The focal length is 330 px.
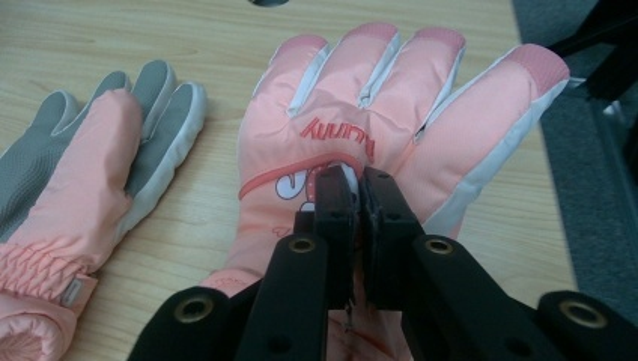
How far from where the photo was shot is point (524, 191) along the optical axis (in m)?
0.22

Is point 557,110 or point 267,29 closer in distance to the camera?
point 267,29

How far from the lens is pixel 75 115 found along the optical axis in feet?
0.77

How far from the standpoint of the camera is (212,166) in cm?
23.1

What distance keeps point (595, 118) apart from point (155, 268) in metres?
1.32

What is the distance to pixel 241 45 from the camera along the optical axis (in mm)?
297

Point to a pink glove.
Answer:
[376,113]

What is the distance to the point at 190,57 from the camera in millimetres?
289

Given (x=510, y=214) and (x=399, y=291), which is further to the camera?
(x=510, y=214)

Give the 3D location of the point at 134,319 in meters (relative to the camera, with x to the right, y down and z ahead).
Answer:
(-0.101, 0.077, 0.179)

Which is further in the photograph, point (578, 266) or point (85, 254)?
point (578, 266)

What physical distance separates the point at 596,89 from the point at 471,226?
1.23 metres

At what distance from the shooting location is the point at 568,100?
42.33 inches

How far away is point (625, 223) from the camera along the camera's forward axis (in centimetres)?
86.2

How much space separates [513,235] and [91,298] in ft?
0.84

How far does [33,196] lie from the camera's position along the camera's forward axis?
0.613 feet

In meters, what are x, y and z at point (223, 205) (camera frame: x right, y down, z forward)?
(-0.062, 0.017, 0.215)

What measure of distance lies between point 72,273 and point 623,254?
1.12 metres
